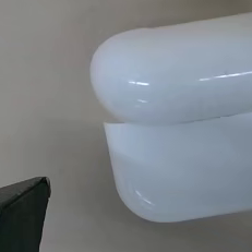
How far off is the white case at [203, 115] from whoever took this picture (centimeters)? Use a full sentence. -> From the lens, the white case at [203, 115] is about 9.0 cm away.
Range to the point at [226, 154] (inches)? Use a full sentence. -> The distance between the lens and the point at [226, 154] is 3.9 in.
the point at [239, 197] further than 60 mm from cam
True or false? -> true
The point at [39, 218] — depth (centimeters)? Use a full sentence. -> From the viewpoint of this photo, the point at [39, 218] is 9.3 cm away.
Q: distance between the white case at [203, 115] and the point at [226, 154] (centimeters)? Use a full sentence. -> As the crow flies, the white case at [203, 115] to the point at [226, 154] is 1.5 cm.
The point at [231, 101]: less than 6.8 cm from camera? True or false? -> false
